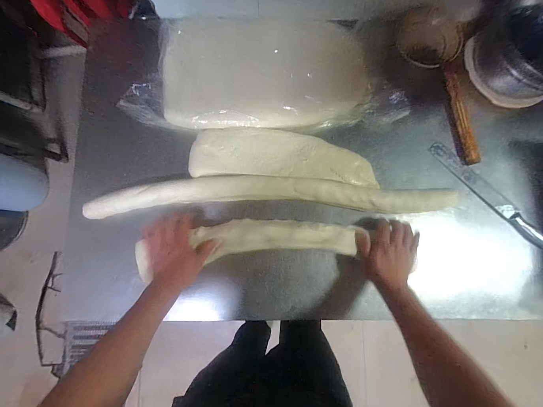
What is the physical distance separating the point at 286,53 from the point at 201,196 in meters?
0.419

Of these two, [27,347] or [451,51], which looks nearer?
[451,51]

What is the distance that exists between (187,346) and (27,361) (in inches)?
29.96

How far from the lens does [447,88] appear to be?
0.631m

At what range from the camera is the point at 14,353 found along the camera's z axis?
3.811 feet

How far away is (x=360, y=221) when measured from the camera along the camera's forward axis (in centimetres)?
58.6

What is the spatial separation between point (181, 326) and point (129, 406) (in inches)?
15.98

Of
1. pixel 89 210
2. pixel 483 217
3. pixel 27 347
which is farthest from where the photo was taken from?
pixel 27 347

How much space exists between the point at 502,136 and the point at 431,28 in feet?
1.114

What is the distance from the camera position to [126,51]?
0.731 meters

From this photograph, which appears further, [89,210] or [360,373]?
[360,373]

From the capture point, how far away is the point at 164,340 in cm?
132.0

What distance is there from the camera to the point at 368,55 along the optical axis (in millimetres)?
632

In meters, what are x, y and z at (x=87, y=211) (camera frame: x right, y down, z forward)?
(-0.413, 0.019, 0.537)

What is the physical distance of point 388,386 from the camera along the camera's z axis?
1.197 meters

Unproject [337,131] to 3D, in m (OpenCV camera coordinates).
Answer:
(0.172, -0.187, 0.626)

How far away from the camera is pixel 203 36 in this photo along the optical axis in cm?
58.8

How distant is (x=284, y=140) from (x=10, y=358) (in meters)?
1.669

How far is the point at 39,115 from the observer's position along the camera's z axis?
134.0cm

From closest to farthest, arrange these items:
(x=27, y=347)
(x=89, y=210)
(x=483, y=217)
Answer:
(x=89, y=210), (x=483, y=217), (x=27, y=347)

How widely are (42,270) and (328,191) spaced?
1.564 m

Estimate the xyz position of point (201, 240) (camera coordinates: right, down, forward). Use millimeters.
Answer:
(-156, 82, 538)

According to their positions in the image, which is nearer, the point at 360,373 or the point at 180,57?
the point at 180,57
